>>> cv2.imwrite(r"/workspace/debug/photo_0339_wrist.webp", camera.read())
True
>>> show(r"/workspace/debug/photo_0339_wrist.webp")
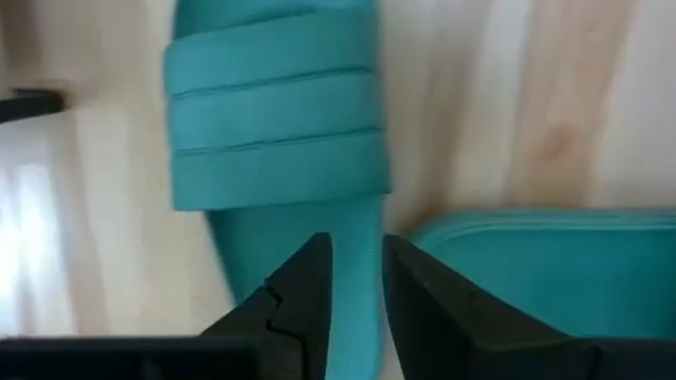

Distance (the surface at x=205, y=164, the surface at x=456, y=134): 126 millimetres
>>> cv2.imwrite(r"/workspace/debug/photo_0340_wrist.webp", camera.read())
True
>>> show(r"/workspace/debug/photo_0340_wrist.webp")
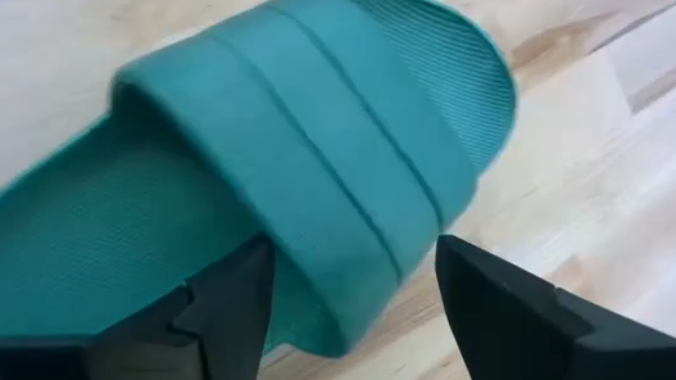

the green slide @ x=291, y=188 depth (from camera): 106 millimetres
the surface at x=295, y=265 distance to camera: 106 millimetres
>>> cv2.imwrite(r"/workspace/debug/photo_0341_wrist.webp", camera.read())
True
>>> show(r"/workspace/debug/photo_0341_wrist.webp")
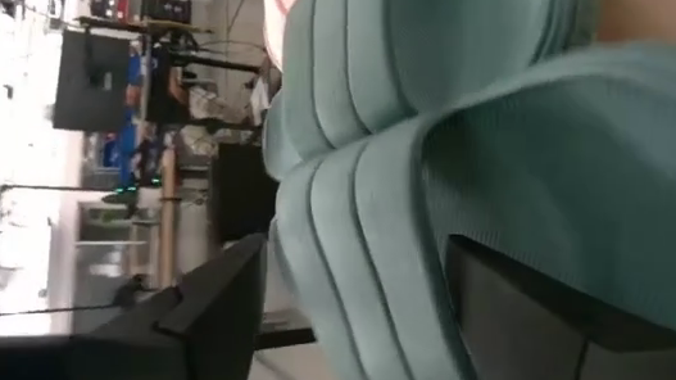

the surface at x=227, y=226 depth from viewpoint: 2343 millimetres
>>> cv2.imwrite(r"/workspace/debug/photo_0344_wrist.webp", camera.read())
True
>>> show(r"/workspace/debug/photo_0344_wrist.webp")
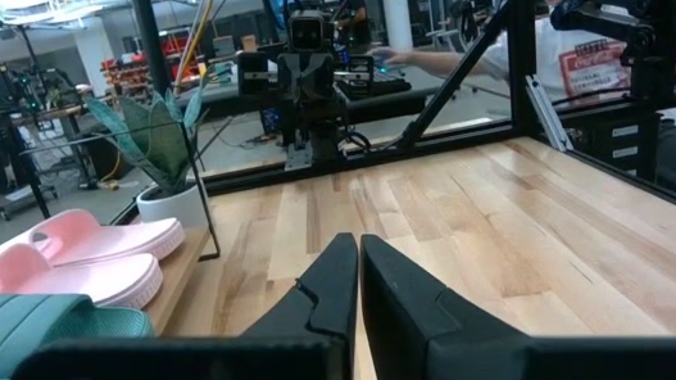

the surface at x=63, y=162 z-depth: 3481 millimetres
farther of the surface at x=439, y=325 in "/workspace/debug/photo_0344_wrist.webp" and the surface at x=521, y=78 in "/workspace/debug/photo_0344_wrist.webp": The surface at x=521, y=78 in "/workspace/debug/photo_0344_wrist.webp"
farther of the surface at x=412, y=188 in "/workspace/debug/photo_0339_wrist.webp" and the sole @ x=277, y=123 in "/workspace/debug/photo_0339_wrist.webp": The surface at x=412, y=188 in "/workspace/debug/photo_0339_wrist.webp"
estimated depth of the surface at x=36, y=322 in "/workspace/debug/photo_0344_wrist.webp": 272 millimetres
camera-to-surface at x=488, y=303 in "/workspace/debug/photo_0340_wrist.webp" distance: 81 millimetres
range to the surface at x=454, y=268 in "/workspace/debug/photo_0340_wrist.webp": 95 millimetres
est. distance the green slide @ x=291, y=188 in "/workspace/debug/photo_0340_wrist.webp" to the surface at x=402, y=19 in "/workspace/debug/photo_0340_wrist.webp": 78 millimetres
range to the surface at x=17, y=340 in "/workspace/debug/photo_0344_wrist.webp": 257 millimetres
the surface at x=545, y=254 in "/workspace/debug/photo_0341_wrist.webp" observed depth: 126 millimetres
